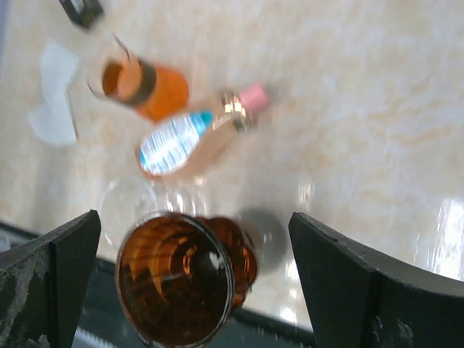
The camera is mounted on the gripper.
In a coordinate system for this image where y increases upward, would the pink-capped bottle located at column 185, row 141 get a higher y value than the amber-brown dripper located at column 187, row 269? yes
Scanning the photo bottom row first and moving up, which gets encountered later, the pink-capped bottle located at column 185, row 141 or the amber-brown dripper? the pink-capped bottle
